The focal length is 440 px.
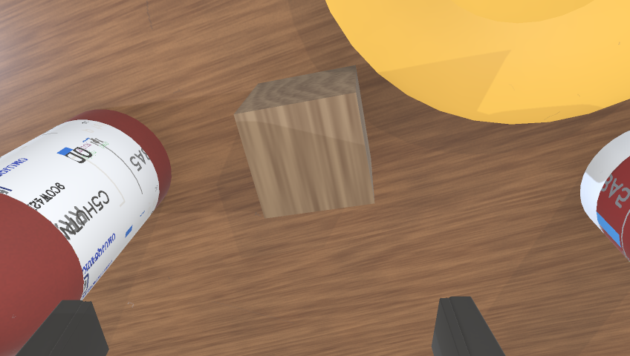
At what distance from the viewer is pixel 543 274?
0.218 m

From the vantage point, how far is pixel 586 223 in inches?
8.00

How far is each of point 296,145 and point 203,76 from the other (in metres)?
0.063

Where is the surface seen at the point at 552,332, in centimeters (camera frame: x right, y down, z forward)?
(12.7, 8.3, 23.4)

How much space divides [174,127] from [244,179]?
0.129 ft

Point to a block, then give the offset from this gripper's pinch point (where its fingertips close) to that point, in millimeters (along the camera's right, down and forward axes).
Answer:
(307,143), offset (7, -40, 68)

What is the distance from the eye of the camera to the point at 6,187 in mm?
132

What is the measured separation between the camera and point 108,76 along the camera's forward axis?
0.190 m

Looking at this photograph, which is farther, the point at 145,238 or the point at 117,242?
the point at 145,238

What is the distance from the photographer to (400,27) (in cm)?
16.0

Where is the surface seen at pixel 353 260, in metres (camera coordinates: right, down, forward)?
(0.020, 0.042, 0.223)

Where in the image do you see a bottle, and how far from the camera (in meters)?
[71, 212], 0.141 meters

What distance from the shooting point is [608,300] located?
0.222 meters

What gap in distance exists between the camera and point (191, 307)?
0.247m

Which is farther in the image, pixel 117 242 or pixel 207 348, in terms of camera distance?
pixel 207 348

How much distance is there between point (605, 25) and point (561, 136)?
0.047 m

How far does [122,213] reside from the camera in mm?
164

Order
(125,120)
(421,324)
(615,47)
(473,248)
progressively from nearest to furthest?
(615,47), (125,120), (473,248), (421,324)
